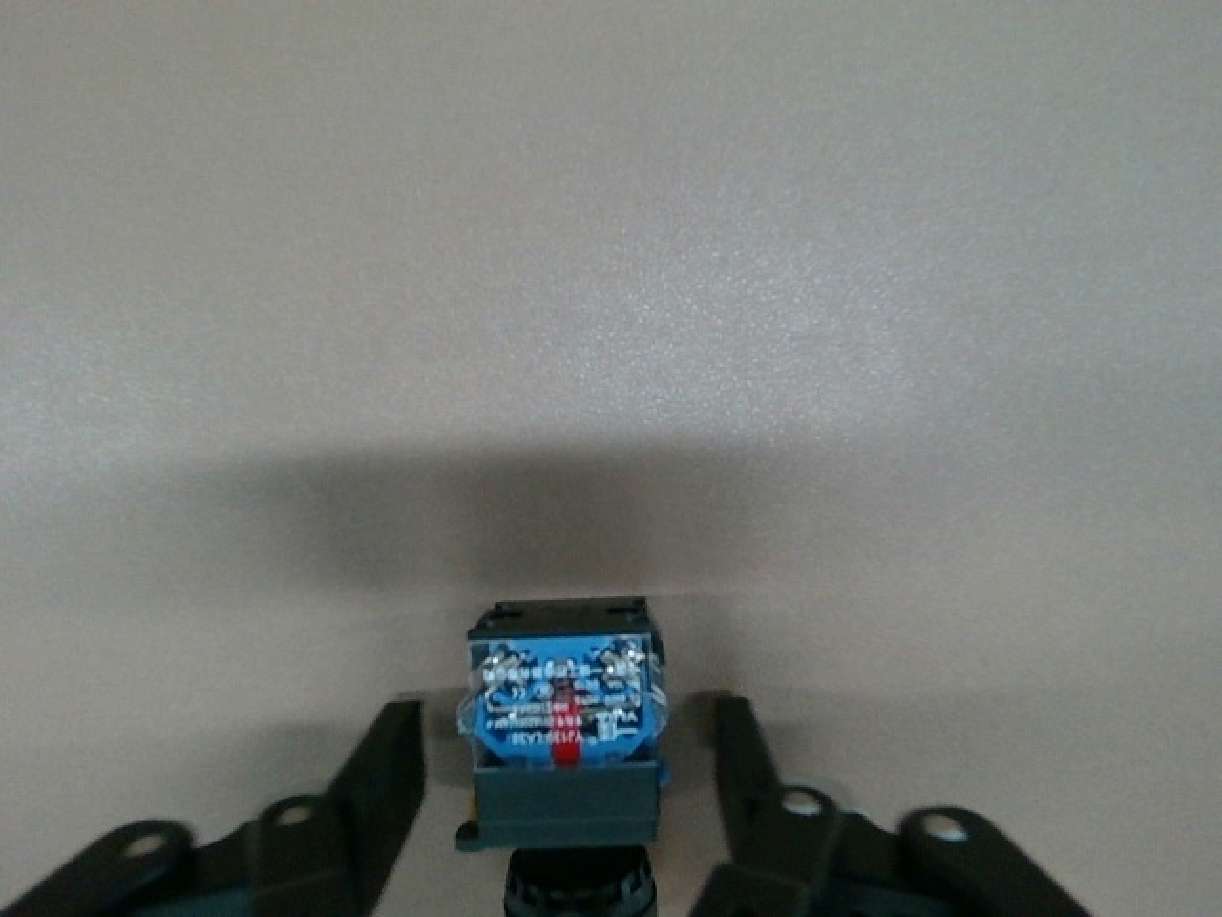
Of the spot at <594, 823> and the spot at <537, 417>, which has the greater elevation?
spot at <594, 823>
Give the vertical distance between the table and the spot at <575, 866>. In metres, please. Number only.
0.023
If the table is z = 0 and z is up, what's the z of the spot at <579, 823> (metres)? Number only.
0.026
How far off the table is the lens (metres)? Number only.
0.157
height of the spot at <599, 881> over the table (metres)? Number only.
0.024
